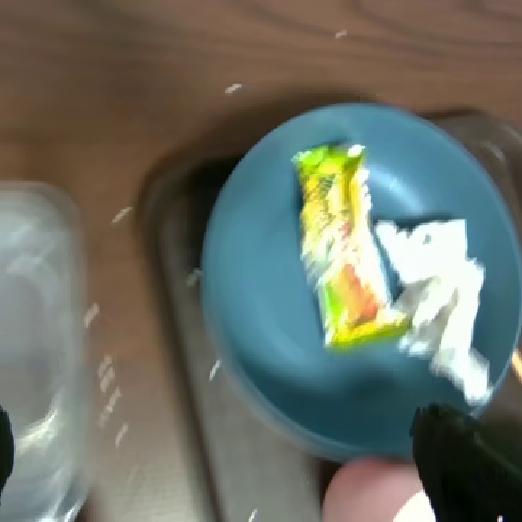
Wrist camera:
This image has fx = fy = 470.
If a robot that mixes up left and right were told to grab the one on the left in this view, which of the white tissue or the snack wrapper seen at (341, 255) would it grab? the white tissue
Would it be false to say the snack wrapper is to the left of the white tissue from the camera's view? no
